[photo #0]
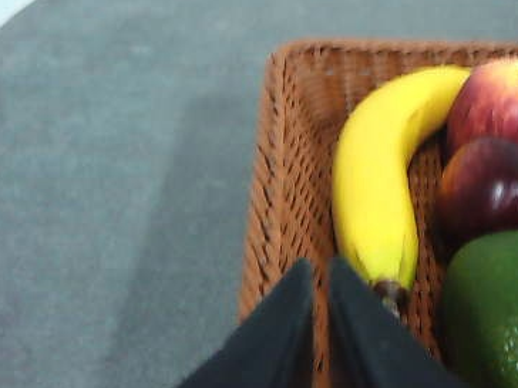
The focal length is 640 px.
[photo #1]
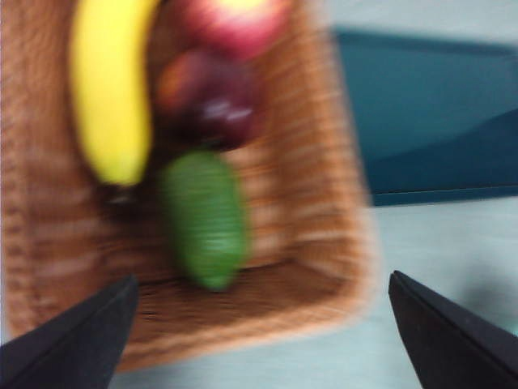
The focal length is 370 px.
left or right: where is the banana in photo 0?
right
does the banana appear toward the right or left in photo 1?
left
